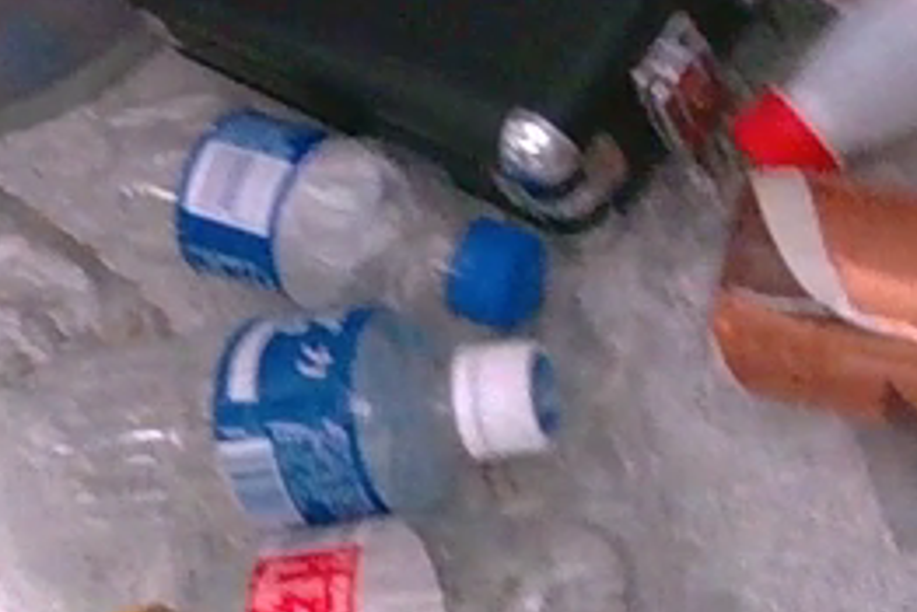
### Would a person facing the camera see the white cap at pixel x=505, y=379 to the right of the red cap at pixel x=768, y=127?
yes

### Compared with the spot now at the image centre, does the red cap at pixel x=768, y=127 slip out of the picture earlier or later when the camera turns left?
earlier

